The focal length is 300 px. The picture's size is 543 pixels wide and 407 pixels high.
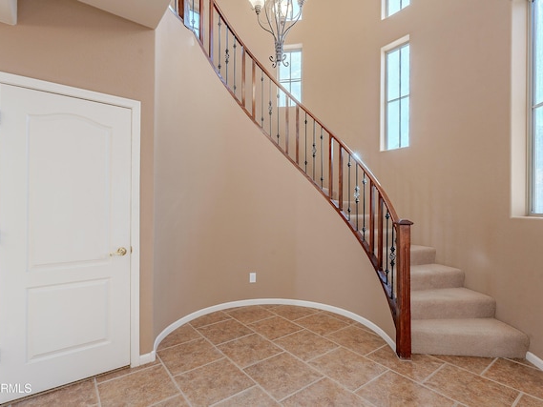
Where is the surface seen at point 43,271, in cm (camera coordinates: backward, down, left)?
(-206, 48, 160)

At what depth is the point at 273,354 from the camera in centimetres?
267

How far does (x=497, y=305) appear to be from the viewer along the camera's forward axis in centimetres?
298

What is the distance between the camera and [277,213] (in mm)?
3919

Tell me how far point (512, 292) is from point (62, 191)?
3.94 m

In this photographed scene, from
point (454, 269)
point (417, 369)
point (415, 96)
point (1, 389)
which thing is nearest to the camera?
point (1, 389)

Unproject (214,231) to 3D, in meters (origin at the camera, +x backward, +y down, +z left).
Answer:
(-3.62, 0.34, 0.70)

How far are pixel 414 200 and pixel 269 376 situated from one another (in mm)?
2991

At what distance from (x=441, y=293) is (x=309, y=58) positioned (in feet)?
14.0

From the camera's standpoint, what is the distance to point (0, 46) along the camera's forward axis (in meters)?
1.90

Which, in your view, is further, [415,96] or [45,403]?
[415,96]

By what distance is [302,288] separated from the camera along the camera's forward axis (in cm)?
393

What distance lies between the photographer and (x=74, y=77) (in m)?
2.15

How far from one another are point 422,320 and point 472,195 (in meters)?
1.50

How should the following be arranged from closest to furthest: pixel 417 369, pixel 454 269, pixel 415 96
pixel 417 369
pixel 454 269
pixel 415 96

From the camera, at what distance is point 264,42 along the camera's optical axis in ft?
17.3

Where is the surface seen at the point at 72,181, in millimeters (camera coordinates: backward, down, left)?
(-2158, -160, 1459)

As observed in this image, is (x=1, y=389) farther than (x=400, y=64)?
No

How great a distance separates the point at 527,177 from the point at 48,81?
4.11 metres

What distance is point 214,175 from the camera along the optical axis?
3588mm

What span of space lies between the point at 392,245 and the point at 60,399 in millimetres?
2903

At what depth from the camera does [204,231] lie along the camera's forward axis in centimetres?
352
